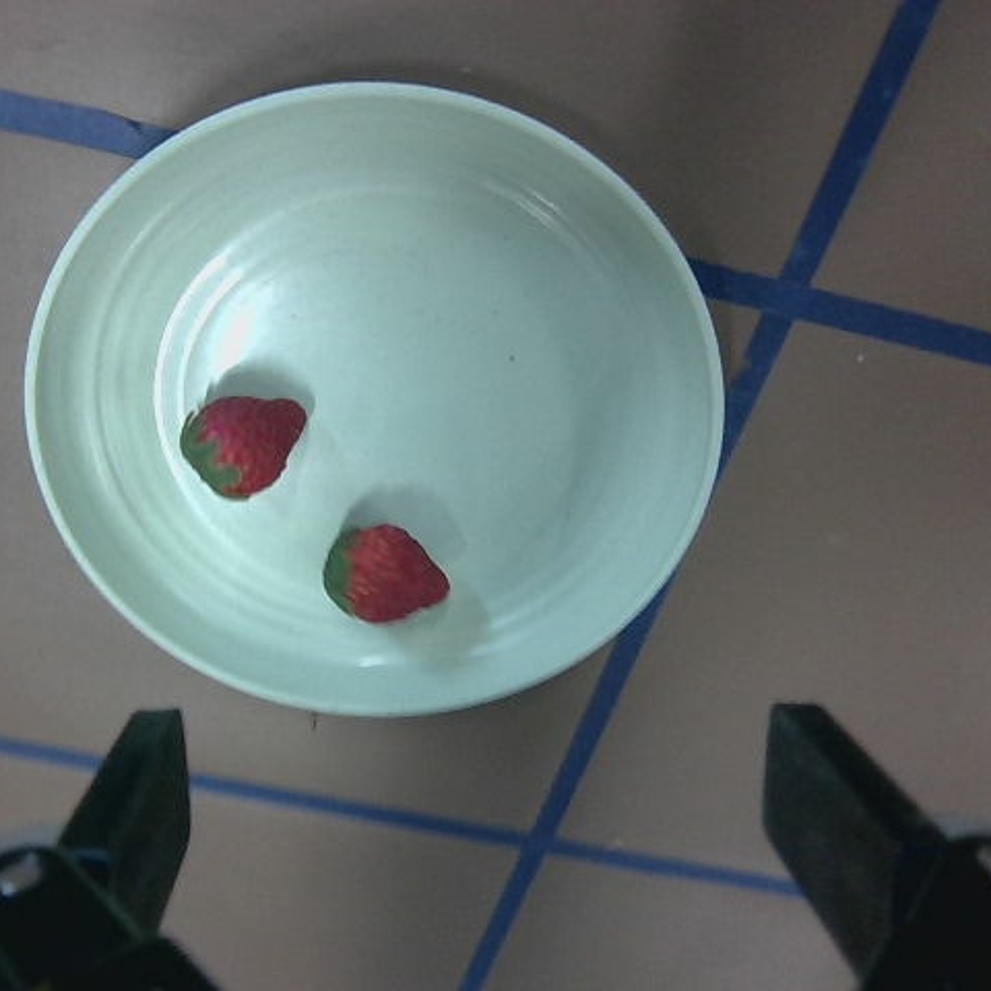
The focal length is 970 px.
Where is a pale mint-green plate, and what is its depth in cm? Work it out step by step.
Location: (403, 259)
Edge pixels: (25, 398), (721, 398)
Apparent size = 721 − 25 = 696 px
Physical size ≈ 19.2 cm
Distance from the camera = focal length × physical size / apparent size = 970 × 19.2 / 696 = 26.8 cm
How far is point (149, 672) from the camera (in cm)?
35.1
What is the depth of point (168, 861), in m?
0.133
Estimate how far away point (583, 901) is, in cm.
40.7
